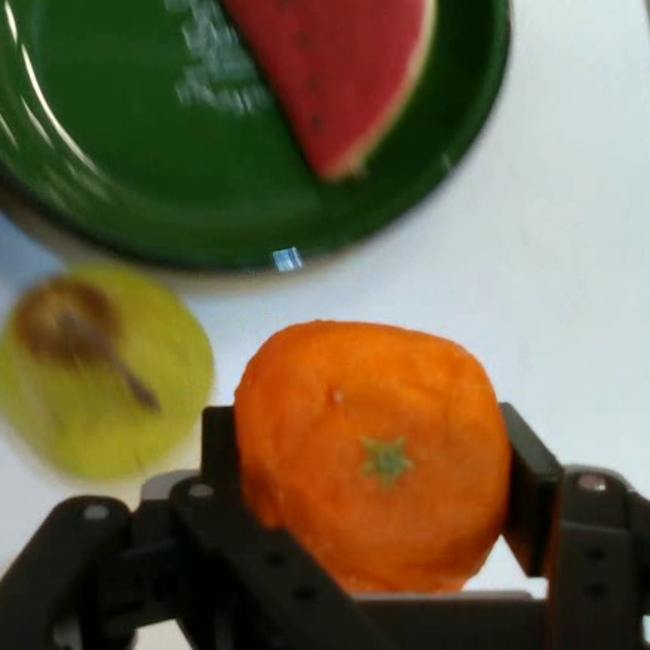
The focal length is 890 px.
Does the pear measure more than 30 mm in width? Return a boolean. True
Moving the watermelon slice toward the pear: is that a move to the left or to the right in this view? left
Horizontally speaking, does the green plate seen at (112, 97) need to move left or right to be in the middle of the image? right
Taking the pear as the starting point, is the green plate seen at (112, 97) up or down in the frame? up
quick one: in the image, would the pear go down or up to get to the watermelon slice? up
